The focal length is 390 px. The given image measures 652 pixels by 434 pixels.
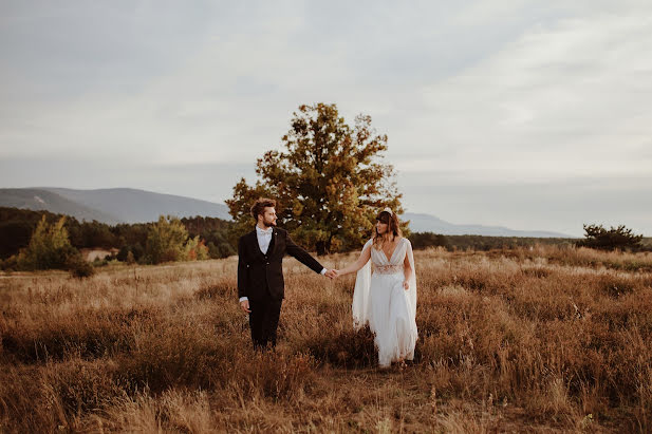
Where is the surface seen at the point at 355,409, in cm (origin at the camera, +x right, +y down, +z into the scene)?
(31, 204, 416)

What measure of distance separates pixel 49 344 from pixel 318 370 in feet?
16.2

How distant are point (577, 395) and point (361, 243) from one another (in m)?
18.1

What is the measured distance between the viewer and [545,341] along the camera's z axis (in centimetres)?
580

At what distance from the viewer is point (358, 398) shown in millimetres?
4344

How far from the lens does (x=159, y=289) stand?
486 inches

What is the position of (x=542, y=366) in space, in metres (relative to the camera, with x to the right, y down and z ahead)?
(2.53, 1.75, 4.56)

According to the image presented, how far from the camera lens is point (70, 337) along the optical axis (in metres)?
6.94

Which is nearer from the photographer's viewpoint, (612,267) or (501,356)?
(501,356)

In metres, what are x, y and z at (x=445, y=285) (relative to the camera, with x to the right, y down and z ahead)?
(3.06, 1.76, 10.02)

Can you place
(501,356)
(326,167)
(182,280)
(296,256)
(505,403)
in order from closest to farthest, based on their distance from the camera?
1. (505,403)
2. (501,356)
3. (296,256)
4. (182,280)
5. (326,167)

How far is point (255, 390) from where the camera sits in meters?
4.22

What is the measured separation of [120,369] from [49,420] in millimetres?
942

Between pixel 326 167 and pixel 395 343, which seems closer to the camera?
pixel 395 343

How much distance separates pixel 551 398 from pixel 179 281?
1322cm

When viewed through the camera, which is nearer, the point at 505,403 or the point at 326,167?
the point at 505,403

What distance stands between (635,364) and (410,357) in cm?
267

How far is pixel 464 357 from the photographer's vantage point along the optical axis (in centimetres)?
520

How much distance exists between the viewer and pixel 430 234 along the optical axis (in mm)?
50344

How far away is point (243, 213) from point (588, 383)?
1967 cm

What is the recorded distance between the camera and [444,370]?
15.8ft

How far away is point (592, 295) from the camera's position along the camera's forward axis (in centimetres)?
873

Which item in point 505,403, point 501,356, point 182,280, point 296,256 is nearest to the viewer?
point 505,403
